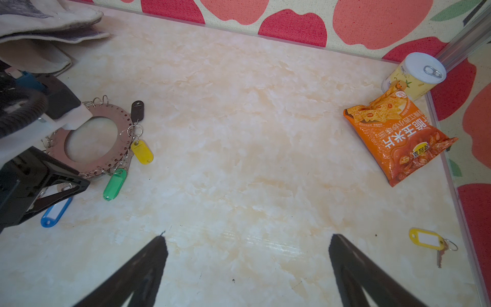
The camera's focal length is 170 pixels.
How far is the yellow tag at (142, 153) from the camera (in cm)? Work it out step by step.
Physical size ≈ 4.7 cm
Edges: (135, 142), (149, 163)
Size in the image = √((149 - 135)² + (163 - 142)²) = 25 px
Depth = focal length × physical size / size in the image = 170 × 4.7 / 25 = 32.0 cm
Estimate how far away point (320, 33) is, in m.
0.44
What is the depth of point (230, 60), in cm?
40.5
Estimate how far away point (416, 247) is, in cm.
26.3
